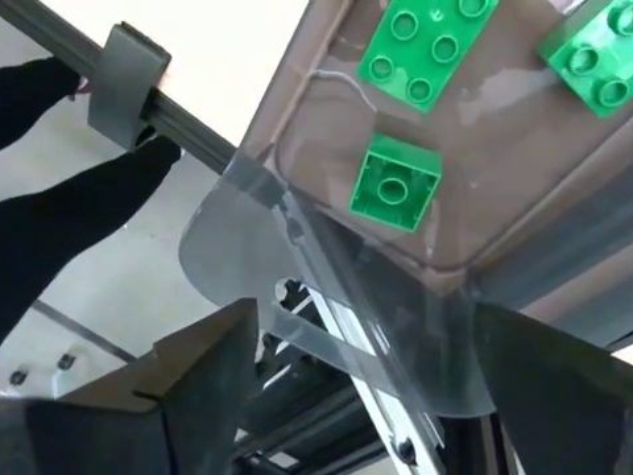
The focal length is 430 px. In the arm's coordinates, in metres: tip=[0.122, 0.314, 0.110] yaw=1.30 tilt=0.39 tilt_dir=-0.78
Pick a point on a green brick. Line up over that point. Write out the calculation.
Green brick: at (623, 40)
Going straight down, the gripper lands at: (402, 127)
Gap right in the picture ~ 0.068 m
Gap up in the picture ~ 0.046 m
Picture right, in the arm's axes = (cos(yaw), sin(yaw)) = (cos(1.30), sin(1.30)) = (0.267, 0.964)
Picture up, in the arm's axes = (-sin(yaw), cos(yaw)) = (-0.964, 0.267)
Move = gap right * picture right + gap up * picture up = 0.068 * (0.267, 0.964) + 0.046 * (-0.964, 0.267) = (-0.026, 0.078) m
Target = tip + move = (0.122, 0.314) + (-0.026, 0.078) = (0.096, 0.392) m
Length of the move = sqrt((-0.026)**2 + 0.078**2) = 0.082 m
Lined up before the move (within 0.02 m)? 0.082 >= 0.02, so no
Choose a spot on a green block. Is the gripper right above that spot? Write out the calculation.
Green block: at (400, 173)
Going straight down, the gripper lands at: (402, 127)
Gap right in the picture ~ 0.001 m
Gap up in the picture ~ -0.012 m
Picture right, in the arm's axes = (cos(yaw), sin(yaw)) = (cos(1.30), sin(1.30)) = (0.267, 0.964)
Picture up, in the arm's axes = (-sin(yaw), cos(yaw)) = (-0.964, 0.267)
Move = gap right * picture right + gap up * picture up = 0.001 * (0.267, 0.964) + (-0.012) * (-0.964, 0.267) = (0.012, -0.002) m
Target = tip + move = (0.122, 0.314) + (0.012, -0.002) = (0.134, 0.312) m
Length of the move = sqrt(0.012**2 + (-0.002)**2) = 0.012 m
Lined up (within 0.02 m)? 0.012 < 0.02, so yes
